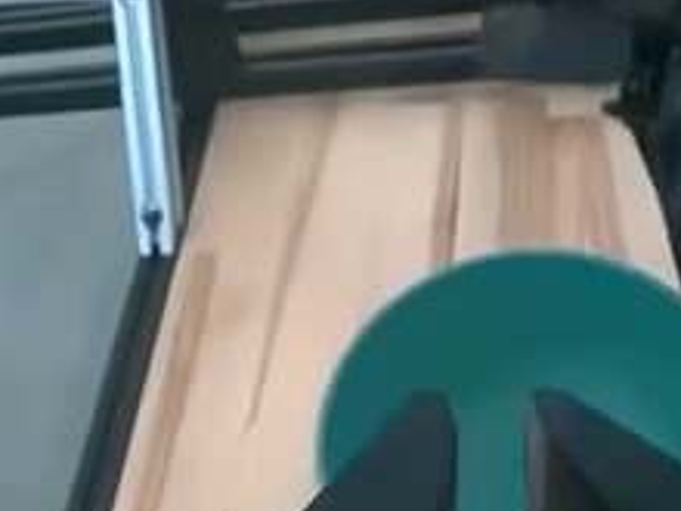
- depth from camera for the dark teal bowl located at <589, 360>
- About 38.8 cm.
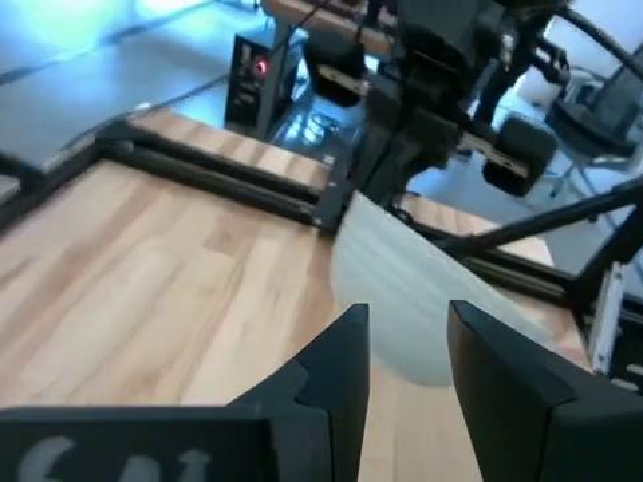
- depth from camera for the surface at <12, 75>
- About 248.8 cm.
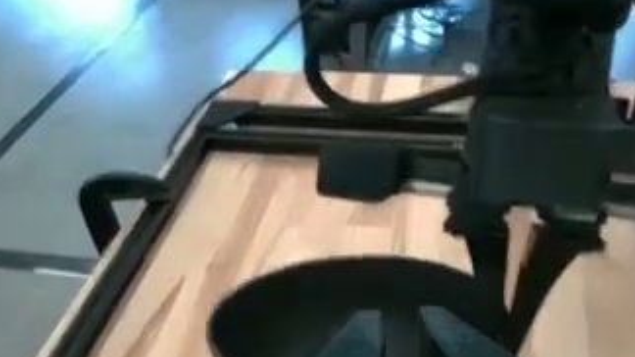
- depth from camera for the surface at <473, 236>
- About 27.7 cm.
